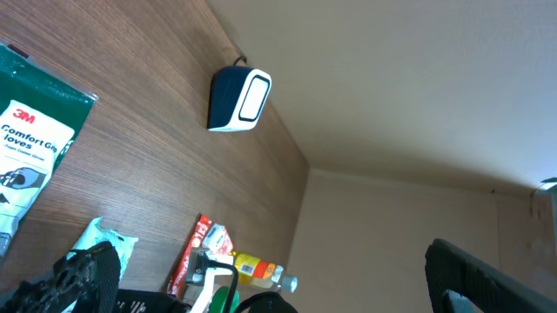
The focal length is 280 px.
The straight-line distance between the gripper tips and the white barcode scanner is 0.405 m.
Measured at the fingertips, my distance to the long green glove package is 0.288 m.
